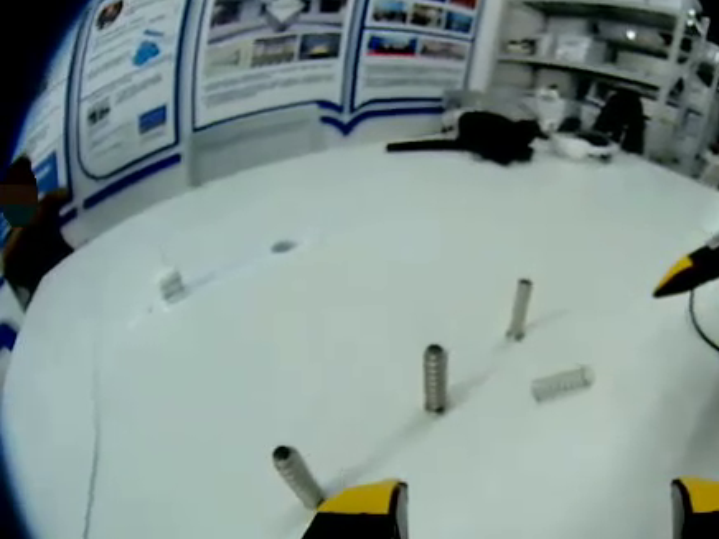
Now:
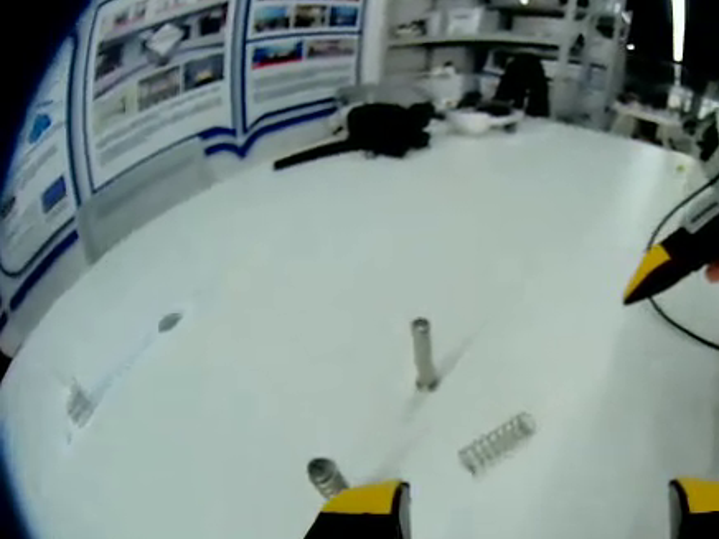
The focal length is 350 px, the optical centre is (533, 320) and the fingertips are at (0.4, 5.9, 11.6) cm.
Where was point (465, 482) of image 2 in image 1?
[531, 408]
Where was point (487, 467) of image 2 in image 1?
[549, 401]
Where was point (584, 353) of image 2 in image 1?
[635, 341]
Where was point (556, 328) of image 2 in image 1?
[618, 320]
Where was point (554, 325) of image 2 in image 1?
[617, 318]
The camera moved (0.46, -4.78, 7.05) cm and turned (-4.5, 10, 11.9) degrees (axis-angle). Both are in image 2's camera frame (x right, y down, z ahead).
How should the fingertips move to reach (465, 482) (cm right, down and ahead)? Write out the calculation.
In image 1: (531, 408)
Lens distortion: too large to triangulate
Depth ≈ 19.0 cm
Right of the camera ≈ -4.0 cm
Down from the camera ≈ 9.6 cm
Offset = (right, down, depth) - fingertips = (-4.0, 9.6, 19.0) - (0.4, 5.9, 11.6) = (-4.4, 3.7, 7.4) cm
Is that point where the fingertips would close? no
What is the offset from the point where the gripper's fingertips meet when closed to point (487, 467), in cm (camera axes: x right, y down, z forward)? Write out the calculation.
In image 1: (549, 401)
Lens distortion: too large to triangulate
Depth ≈ 19.9 cm
Right of the camera ≈ -2.8 cm
Down from the camera ≈ 8.9 cm
Offset = (right, down, depth) - fingertips = (-2.8, 8.9, 19.9) - (0.4, 5.9, 11.6) = (-3.2, 3.0, 8.3) cm
Is that point where the fingertips would close? no
